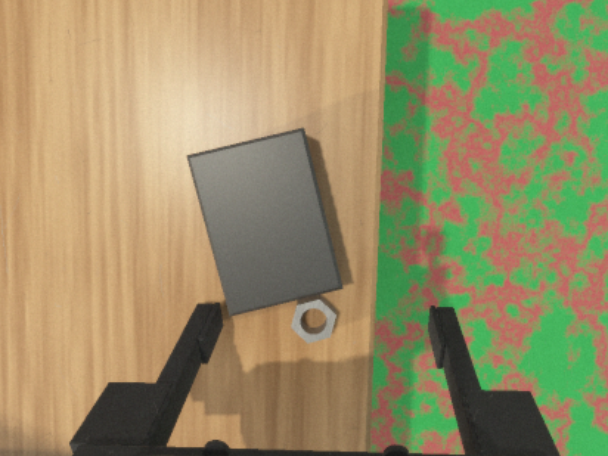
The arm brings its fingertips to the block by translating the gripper 16 mm left, 34 mm up and 3 mm back.
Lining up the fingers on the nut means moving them 4 mm left and 6 mm down.
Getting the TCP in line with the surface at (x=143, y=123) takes 58 mm left and 56 mm up.
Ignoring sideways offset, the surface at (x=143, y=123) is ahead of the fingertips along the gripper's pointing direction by 22 mm.
